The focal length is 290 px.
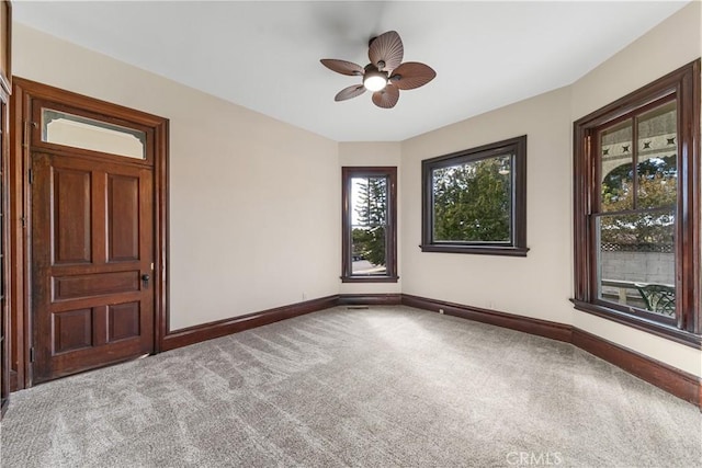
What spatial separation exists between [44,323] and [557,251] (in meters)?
4.97

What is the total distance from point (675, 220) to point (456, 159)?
2.44m

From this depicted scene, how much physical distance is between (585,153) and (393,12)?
244 cm

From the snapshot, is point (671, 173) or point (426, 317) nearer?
point (671, 173)

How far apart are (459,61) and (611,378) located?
3.04 metres

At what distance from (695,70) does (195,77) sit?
4.16 meters

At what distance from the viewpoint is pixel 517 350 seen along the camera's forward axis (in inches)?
119

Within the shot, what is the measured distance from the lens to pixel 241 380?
2.40 meters

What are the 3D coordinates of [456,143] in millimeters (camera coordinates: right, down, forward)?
(1542, -1326, 4270)

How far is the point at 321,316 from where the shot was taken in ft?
14.2

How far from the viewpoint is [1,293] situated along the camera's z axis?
1975 mm

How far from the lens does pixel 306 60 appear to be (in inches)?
107

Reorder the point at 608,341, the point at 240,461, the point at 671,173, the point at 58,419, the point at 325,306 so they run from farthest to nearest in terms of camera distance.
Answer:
1. the point at 325,306
2. the point at 608,341
3. the point at 671,173
4. the point at 58,419
5. the point at 240,461

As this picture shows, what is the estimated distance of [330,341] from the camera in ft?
10.8

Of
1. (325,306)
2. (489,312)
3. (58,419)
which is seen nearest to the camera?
(58,419)

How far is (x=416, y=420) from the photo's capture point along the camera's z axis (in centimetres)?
188

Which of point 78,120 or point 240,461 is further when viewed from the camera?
point 78,120

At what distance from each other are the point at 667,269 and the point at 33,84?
5330mm

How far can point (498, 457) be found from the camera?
1.57 m

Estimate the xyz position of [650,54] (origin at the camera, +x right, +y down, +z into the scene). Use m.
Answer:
(2.43, -1.46, 2.37)

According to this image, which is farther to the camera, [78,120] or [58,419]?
[78,120]

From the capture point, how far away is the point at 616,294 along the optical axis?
284cm

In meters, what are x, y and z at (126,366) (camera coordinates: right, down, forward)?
(-2.04, 1.21, 2.67)
